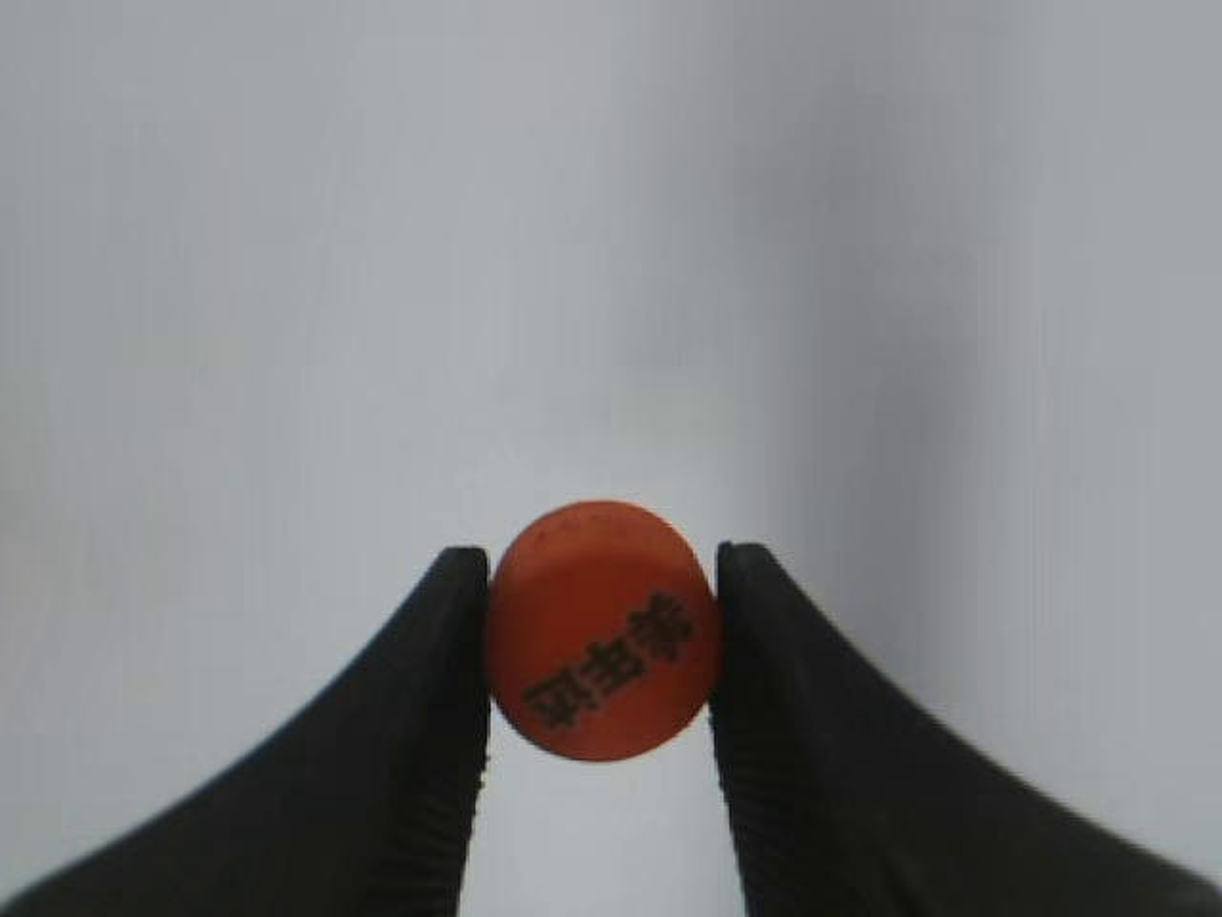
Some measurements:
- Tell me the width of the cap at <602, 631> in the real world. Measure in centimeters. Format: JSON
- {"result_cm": 2.7}
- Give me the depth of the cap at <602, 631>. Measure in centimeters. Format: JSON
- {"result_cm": 10.6}
